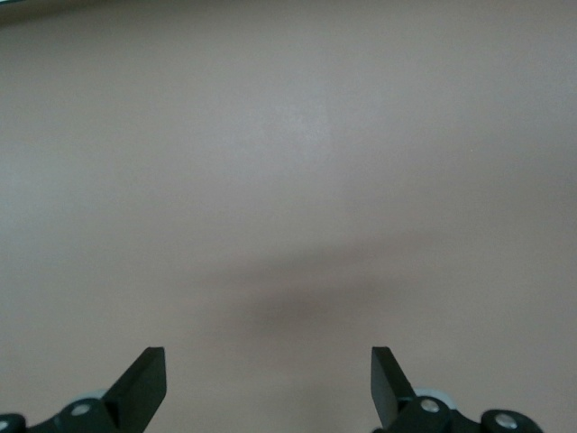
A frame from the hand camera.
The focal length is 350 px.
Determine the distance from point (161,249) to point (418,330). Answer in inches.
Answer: about 18 inches
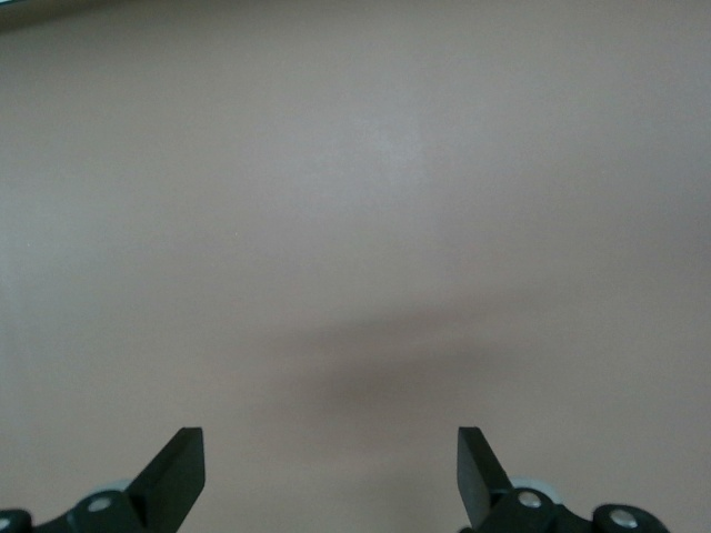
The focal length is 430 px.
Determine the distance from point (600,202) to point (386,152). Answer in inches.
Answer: about 11 inches
